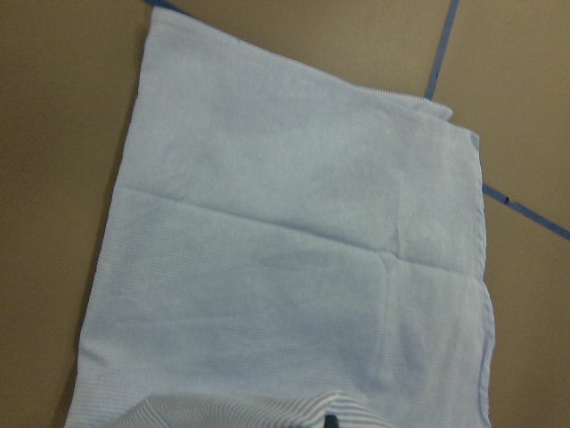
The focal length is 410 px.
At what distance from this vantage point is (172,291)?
287 mm

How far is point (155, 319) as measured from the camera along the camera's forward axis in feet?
0.93

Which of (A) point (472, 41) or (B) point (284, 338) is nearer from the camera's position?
(B) point (284, 338)

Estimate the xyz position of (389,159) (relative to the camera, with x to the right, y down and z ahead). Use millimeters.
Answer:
(93, -51, 369)

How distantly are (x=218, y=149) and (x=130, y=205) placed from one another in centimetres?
7.4

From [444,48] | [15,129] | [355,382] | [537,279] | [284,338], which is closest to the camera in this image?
[15,129]

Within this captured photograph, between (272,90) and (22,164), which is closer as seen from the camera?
(22,164)

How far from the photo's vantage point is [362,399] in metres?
0.34

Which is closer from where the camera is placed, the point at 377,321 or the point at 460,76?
the point at 377,321

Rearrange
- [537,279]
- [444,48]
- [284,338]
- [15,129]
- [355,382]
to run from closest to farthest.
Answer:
[15,129], [284,338], [355,382], [444,48], [537,279]

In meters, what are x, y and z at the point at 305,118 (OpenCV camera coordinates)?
(0.017, -0.080, 0.337)

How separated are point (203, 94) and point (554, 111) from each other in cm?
41.8

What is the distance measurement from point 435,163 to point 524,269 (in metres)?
0.17

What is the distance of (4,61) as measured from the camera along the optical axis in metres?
0.26

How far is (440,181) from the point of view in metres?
0.39

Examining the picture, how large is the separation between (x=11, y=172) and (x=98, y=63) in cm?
9.2

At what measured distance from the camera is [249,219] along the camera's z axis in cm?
31.2

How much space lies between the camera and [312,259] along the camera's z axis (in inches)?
12.96

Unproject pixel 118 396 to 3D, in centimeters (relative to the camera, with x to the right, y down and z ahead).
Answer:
(-10.8, 11.6, 26.6)

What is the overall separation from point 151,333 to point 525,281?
39.2 cm

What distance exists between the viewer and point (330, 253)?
13.25 inches

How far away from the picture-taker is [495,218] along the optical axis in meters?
0.43

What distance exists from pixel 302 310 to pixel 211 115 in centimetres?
16.4
